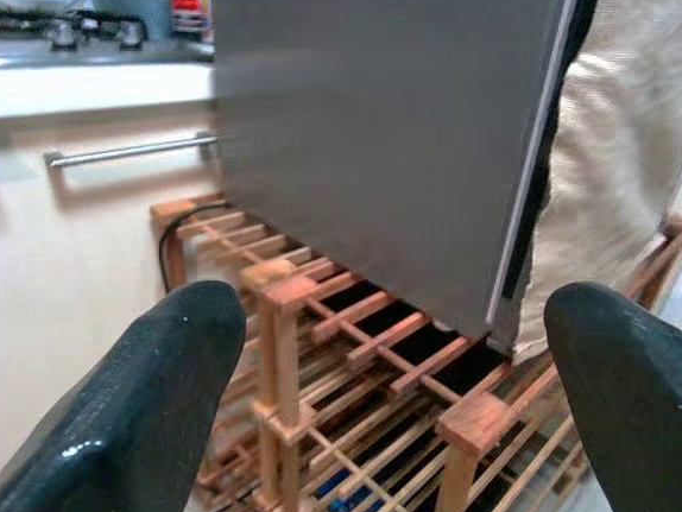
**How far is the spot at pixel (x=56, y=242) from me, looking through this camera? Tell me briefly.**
Around 0.569 meters.

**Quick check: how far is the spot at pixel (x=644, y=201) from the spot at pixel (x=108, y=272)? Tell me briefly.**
approx 0.602 meters

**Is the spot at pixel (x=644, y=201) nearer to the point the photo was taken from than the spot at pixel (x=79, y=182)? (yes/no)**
yes

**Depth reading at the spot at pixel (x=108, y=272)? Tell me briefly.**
Its depth is about 0.630 meters.

